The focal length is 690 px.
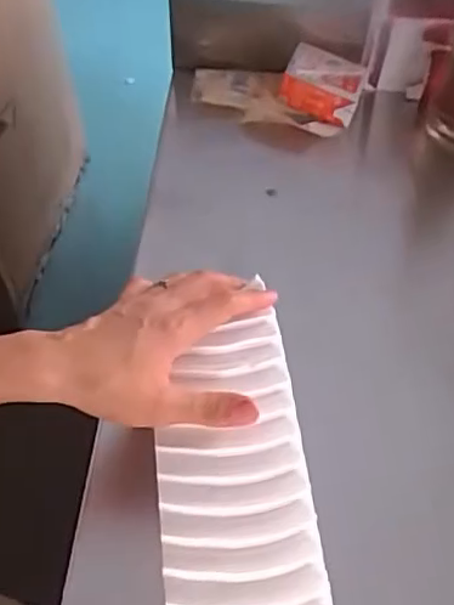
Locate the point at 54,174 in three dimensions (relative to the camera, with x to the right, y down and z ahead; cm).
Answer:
(-38.5, -28.6, 155.7)

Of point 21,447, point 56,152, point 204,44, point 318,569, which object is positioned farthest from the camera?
point 56,152

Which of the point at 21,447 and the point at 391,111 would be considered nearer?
the point at 21,447

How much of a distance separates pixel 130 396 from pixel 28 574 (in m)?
0.345

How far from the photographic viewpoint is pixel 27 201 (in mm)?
1581

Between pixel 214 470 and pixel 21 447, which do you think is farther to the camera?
pixel 21 447

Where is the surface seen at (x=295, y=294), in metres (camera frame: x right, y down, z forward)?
(0.069, -0.008, 0.692)

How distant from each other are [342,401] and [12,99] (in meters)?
1.000

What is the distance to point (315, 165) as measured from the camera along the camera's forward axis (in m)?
0.734

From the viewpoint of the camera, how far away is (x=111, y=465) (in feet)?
2.029

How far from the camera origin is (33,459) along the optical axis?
0.690 m

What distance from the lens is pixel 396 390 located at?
0.650 m

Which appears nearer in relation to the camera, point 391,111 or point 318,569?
point 318,569

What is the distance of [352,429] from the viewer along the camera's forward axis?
2.147 feet

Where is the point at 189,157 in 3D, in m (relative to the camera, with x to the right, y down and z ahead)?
(-0.039, -0.151, 0.717)

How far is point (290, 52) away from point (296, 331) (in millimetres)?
324

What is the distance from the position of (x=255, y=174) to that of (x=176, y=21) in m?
0.192

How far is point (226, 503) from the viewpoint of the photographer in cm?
43.7

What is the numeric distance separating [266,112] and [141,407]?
16.38 inches

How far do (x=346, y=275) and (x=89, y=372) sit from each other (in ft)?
1.097

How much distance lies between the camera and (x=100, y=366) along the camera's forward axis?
439mm

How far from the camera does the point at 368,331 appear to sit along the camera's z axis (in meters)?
0.667

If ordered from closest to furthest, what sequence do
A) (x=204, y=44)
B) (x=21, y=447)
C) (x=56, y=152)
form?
(x=21, y=447) → (x=204, y=44) → (x=56, y=152)
